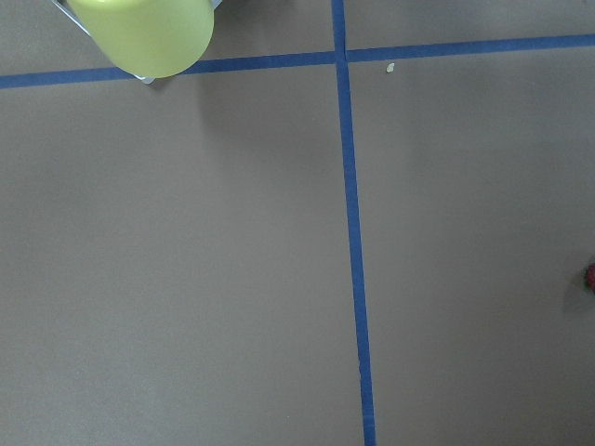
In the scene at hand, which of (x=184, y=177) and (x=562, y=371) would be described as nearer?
(x=184, y=177)

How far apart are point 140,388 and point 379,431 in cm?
20.6

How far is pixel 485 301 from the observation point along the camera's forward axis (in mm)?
368

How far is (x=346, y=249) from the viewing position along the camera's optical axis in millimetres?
360

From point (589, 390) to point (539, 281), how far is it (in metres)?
0.110

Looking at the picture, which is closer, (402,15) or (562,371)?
(402,15)

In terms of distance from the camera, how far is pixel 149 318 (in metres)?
0.358

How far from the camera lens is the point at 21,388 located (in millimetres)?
357

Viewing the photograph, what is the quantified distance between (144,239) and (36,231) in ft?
0.284

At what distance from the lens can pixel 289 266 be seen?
0.359 meters

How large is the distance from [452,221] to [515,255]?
2.44 inches

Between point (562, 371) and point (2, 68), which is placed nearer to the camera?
point (2, 68)

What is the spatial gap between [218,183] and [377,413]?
0.779ft

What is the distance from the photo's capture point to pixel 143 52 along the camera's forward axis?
0.237 metres

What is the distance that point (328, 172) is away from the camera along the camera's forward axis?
35.5 centimetres

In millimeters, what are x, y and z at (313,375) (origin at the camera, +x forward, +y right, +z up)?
(366, 13, -127)

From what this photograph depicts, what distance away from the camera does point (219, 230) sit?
355 mm

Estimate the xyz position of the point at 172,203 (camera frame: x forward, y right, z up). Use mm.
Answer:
(352, -102, 18)

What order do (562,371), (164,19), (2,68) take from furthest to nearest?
1. (562,371)
2. (2,68)
3. (164,19)

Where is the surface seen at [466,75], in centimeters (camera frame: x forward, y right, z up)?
(35.5, 13.8, 12.3)

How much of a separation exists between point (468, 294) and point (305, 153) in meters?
0.181

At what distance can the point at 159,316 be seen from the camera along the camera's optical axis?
0.358 meters

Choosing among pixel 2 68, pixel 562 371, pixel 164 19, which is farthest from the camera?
pixel 562 371
